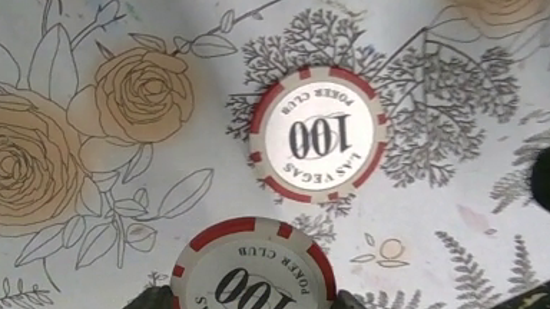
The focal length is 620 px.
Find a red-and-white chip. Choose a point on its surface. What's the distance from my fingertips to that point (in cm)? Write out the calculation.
Where the fingertips would meet: pixel (247, 301), depth ~ 14.9 cm
Red-and-white chip: pixel (251, 282), depth ~ 14.4 cm
Forward = object depth - fingertip depth = 14.4 - 14.9 = -0.5 cm
Right of the fingertips ~ 0.1 cm
Down from the fingertips ~ -0.5 cm
Distance = sqrt(forward**2 + right**2 + down**2) = sqrt((-0.5)**2 + 0.1**2 + (-0.5)**2) = 0.7 cm
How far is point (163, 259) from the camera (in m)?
0.19
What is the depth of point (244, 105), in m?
0.17
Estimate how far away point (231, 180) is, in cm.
18.1
